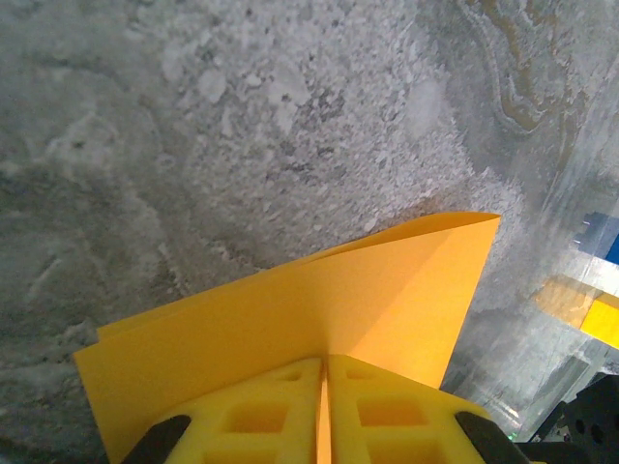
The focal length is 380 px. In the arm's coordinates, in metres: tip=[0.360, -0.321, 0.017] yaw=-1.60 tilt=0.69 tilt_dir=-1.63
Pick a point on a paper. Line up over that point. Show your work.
Paper: pixel (318, 309)
Spot straight below the gripper: (317, 373)
Gap right in the picture ≈ -0.003 m
Gap up in the picture ≈ 0.022 m
Picture right, in the arm's axes = (cos(yaw), sin(yaw)) = (cos(-1.60), sin(-1.60)) = (-0.029, -1.000)
Picture up, in the arm's axes = (-sin(yaw), cos(yaw)) = (1.000, -0.029)
Move = gap right × picture right + gap up × picture up = -0.003 × (-0.029, -1.000) + 0.022 × (1.000, -0.029) = (0.022, 0.002) m
New position = tip + move = (0.360, -0.321) + (0.022, 0.002) = (0.382, -0.319) m
Length of the move = √(0.022² + 0.002²) = 0.022 m
Lined up before the move (within 0.02 m)? 0.022 ≥ 0.02, so no
